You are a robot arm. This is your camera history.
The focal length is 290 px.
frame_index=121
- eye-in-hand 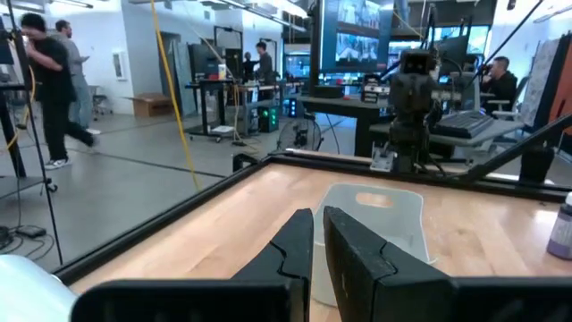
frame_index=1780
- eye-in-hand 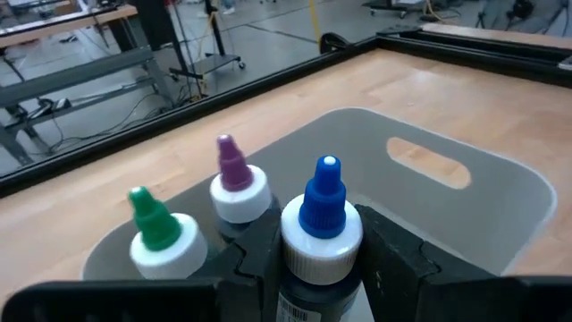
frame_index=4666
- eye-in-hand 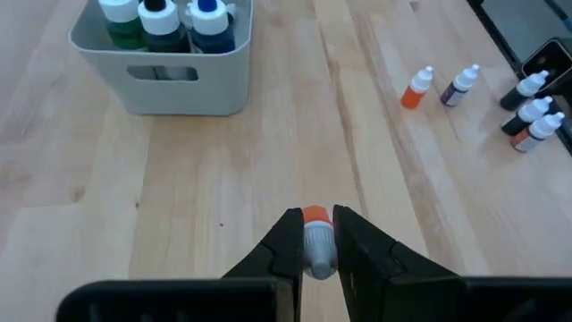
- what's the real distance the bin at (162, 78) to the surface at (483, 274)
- Around 0.31 meters
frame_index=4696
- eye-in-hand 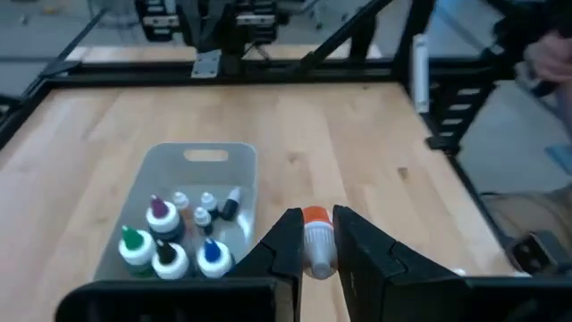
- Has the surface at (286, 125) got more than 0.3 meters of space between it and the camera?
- Yes
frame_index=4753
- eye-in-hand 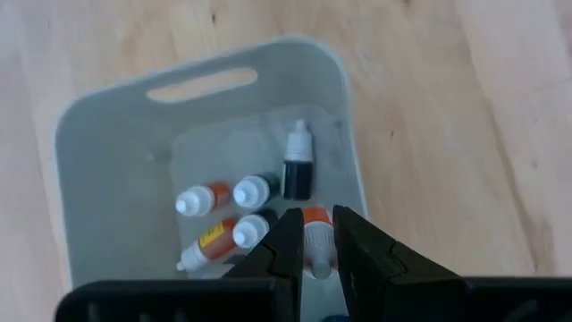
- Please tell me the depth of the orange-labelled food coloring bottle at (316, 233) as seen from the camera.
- Around 0.10 meters
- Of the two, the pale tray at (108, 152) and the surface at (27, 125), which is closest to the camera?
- The pale tray at (108, 152)
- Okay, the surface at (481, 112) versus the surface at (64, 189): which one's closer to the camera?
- The surface at (64, 189)
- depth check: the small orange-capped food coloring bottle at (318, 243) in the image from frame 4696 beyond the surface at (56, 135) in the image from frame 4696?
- No
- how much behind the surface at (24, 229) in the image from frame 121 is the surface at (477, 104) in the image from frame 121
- Around 0.55 meters
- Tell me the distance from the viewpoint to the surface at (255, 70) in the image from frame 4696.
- Around 0.62 meters
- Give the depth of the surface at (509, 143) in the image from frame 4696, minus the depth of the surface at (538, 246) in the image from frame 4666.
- 1.61 meters
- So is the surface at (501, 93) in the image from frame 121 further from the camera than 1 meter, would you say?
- Yes
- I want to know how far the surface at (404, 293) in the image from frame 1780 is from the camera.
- Around 0.07 meters
